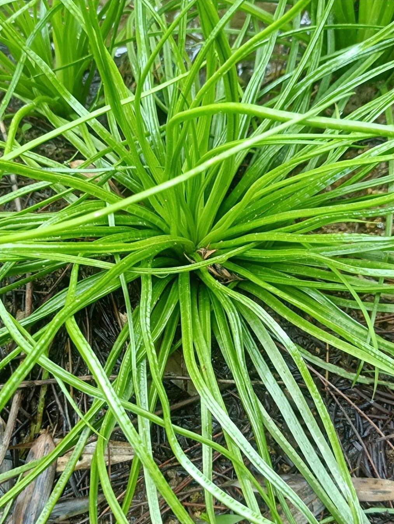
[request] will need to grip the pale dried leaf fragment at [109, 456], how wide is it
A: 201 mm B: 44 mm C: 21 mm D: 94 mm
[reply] C
